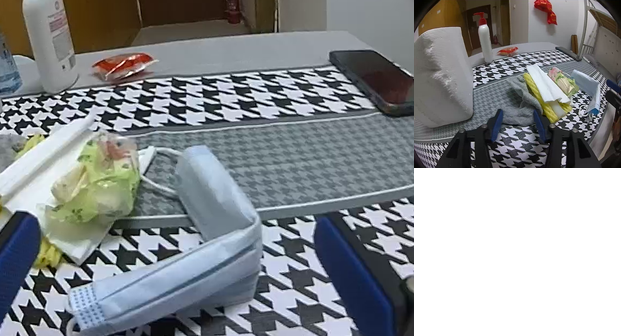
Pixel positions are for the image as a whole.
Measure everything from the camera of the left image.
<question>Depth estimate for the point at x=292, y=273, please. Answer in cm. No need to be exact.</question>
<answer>Roughly 17 cm.</answer>
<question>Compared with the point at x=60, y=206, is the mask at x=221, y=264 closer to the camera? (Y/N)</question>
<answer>Y.</answer>
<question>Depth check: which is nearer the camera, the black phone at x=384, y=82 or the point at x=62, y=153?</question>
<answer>The point at x=62, y=153.</answer>
